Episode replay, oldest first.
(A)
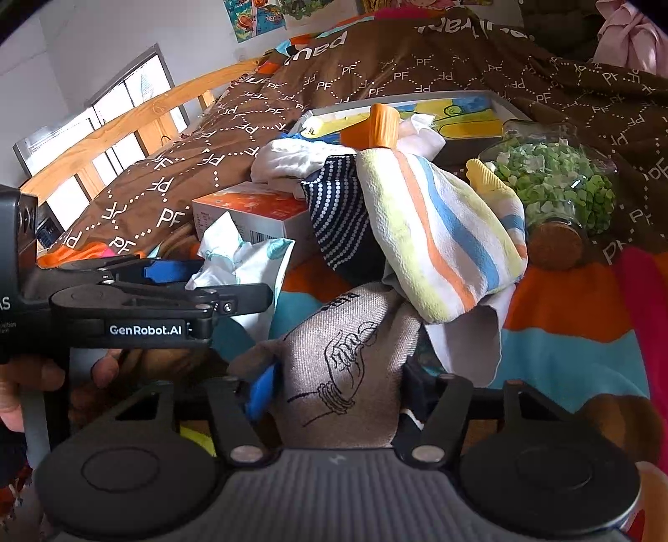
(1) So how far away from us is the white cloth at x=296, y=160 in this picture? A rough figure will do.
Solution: ~0.23 meters
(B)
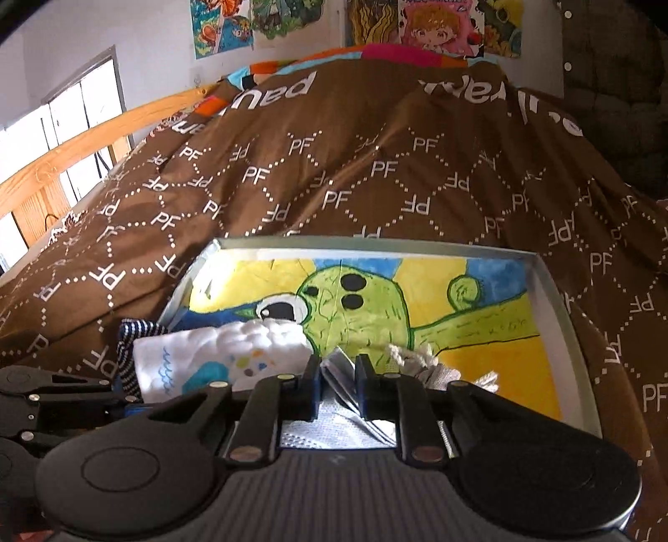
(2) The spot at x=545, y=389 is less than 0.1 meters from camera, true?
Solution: no
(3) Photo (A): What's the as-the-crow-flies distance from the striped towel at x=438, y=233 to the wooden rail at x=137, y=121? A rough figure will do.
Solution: ~0.72 meters
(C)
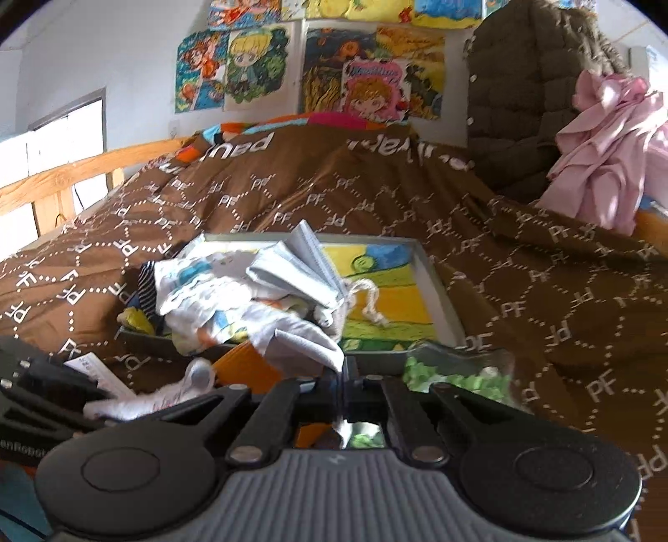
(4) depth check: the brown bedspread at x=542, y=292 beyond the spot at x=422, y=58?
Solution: no
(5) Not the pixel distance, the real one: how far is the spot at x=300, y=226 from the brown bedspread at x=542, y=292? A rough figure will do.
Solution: ~0.31 meters
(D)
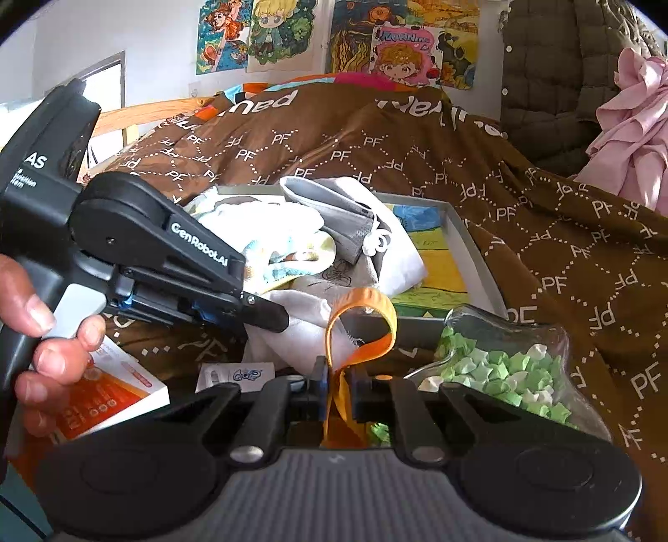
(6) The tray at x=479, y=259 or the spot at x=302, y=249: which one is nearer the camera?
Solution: the spot at x=302, y=249
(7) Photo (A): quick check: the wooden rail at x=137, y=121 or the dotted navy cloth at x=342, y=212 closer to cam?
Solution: the dotted navy cloth
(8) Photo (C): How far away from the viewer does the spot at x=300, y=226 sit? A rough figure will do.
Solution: ~0.30 meters
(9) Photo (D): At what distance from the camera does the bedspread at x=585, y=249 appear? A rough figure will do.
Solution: ~0.30 meters
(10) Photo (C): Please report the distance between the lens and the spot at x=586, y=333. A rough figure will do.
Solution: ~0.25 meters
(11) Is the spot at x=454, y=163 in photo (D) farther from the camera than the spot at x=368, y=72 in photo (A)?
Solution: no
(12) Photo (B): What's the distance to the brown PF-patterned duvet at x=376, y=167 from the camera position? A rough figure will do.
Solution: ~0.38 meters
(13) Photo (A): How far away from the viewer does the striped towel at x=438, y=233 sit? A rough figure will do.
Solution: ~0.18 meters
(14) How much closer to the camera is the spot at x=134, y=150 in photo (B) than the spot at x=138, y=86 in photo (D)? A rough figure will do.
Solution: 0.52 meters
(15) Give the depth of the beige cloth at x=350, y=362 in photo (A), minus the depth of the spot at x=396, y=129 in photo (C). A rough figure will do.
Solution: -0.54 meters
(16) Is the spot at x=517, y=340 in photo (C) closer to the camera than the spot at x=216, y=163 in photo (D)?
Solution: yes
